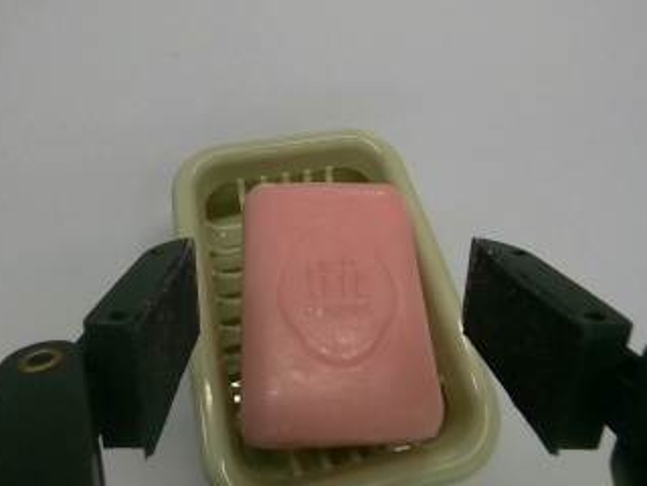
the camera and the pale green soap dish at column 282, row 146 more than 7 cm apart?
yep

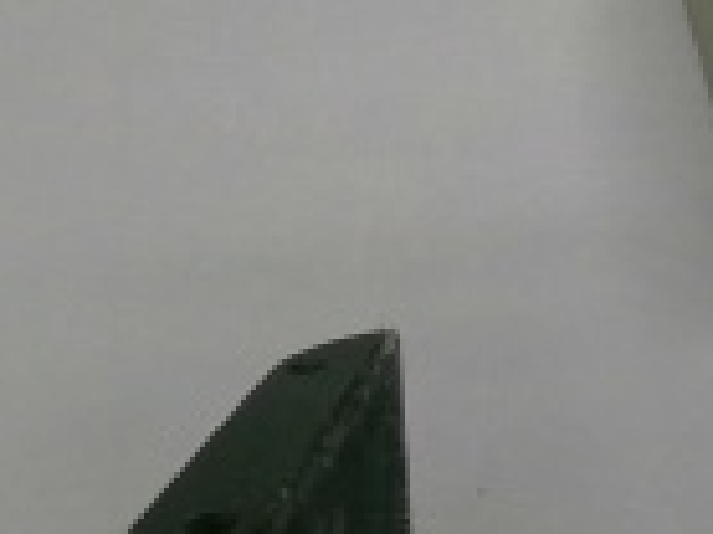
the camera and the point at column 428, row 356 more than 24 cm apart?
nope

